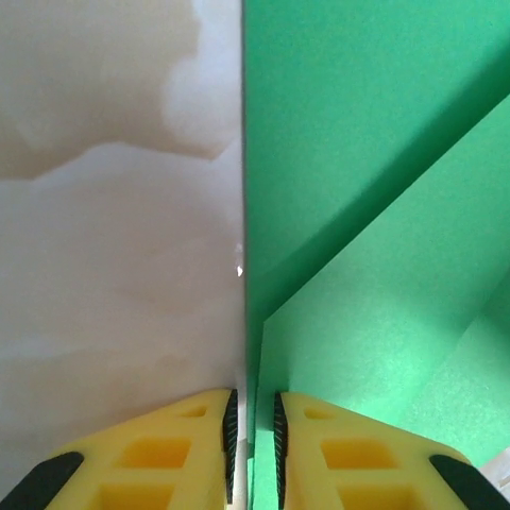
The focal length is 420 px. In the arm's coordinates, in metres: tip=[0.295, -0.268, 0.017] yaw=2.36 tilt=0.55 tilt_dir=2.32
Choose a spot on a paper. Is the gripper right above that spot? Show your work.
Paper: at (397, 213)
Where the gripper would land: (254, 409)
Offset right in the picture ≈ 0.035 m
Offset up in the picture ≈ 0.042 m
Picture right, in the arm's axes = (cos(yaw), sin(yaw)) = (cos(2.36), sin(2.36)) = (-0.710, 0.704)
Picture up, in the arm's axes = (-sin(yaw), cos(yaw)) = (-0.704, -0.710)
Move = offset right · picture right + offset up · picture up = 0.035 · (-0.710, 0.704) + 0.042 · (-0.704, -0.710) = (-0.054, -0.005) m
New position = tip + move = (0.295, -0.268) + (-0.054, -0.005) = (0.241, -0.273) m
Distance to move = √((-0.054)² + (-0.005)²) = 0.054 m
Lined up (within 0.02 m)? 0.054 ≥ 0.02, so no
